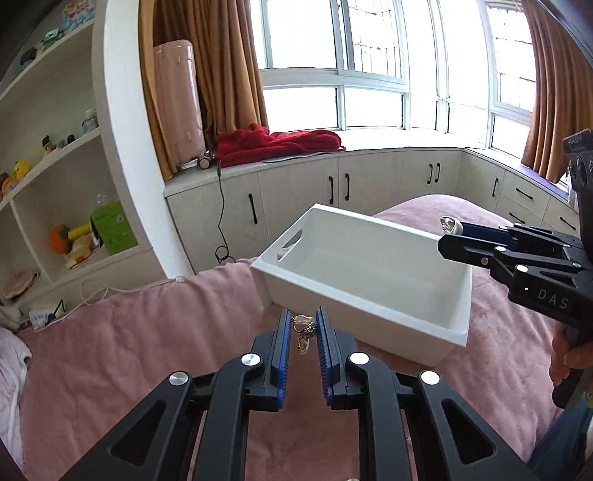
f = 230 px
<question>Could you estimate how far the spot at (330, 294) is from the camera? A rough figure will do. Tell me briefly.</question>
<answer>The spot at (330, 294) is at a depth of 26 cm.</answer>
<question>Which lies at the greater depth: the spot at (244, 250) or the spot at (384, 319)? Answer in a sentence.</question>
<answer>Measured from the camera, the farther of the spot at (244, 250) and the spot at (384, 319) is the spot at (244, 250).</answer>
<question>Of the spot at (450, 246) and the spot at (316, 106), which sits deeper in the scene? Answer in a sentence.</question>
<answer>Seen from the camera, of the spot at (450, 246) and the spot at (316, 106) the further one is the spot at (316, 106).</answer>
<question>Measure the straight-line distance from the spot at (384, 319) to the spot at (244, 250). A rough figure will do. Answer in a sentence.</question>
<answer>Going straight from the spot at (384, 319) to the spot at (244, 250) covers 83 cm.</answer>
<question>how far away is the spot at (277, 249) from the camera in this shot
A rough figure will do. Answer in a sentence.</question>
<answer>The distance between the camera and the spot at (277, 249) comes out to 36 cm.</answer>
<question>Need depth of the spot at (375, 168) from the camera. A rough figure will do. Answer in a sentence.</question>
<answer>Seen from the camera, the spot at (375, 168) lies at a depth of 104 cm.</answer>
